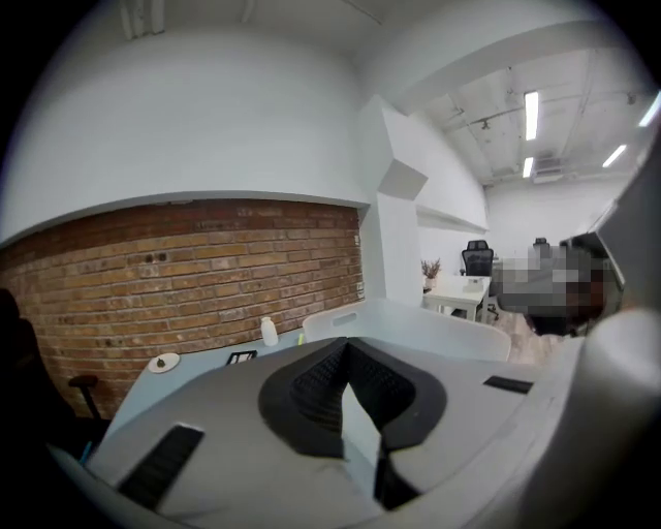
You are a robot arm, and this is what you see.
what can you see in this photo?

there's a black gripper in front, a bottle and a small round item on a table, some office chairs, a plant on a white desk, and a blurred-out area on the right.

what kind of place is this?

it looks like an office or workspace with desks, chairs and strip lights on the ceiling.

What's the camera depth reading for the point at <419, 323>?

0.330 m

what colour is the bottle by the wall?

the bottle is white.

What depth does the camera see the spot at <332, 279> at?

0.888 m

